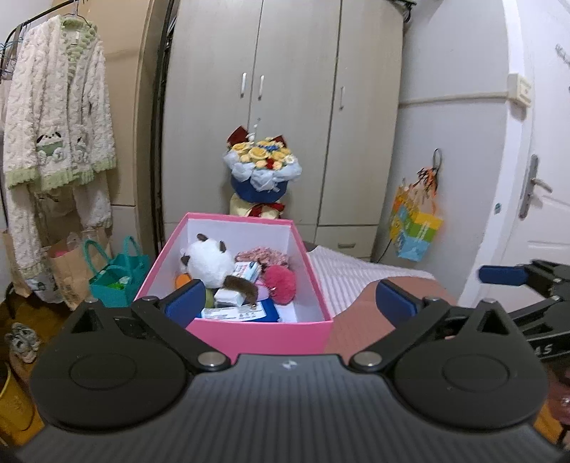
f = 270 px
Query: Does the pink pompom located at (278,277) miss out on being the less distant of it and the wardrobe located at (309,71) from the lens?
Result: no
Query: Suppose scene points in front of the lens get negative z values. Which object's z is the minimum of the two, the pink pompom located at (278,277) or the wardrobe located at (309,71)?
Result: the wardrobe
